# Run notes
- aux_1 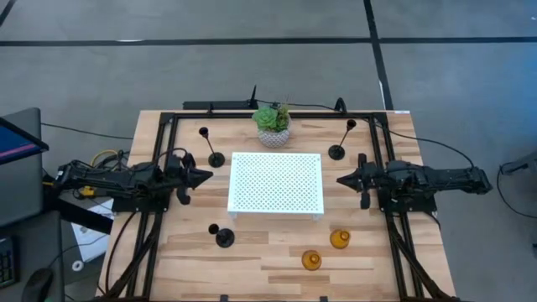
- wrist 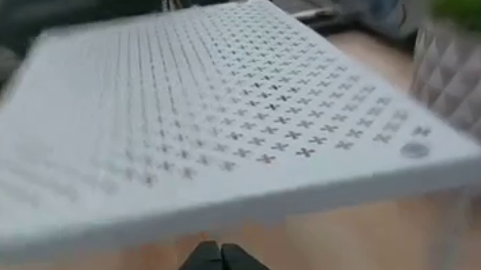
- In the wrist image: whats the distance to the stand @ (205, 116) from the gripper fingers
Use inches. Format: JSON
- {"value_in": 4.9}
